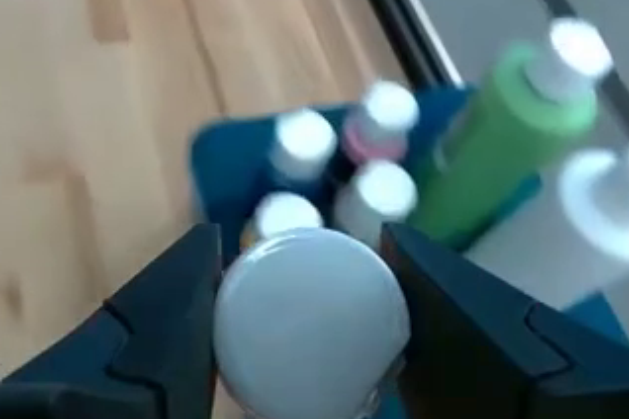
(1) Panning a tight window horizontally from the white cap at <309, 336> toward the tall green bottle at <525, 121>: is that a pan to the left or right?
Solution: right
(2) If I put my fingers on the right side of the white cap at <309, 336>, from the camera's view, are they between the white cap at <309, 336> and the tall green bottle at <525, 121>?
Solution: yes
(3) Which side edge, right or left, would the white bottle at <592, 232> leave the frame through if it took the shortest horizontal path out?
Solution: right
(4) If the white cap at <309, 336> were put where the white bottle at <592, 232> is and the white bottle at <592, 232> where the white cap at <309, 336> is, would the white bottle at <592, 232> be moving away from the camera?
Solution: no
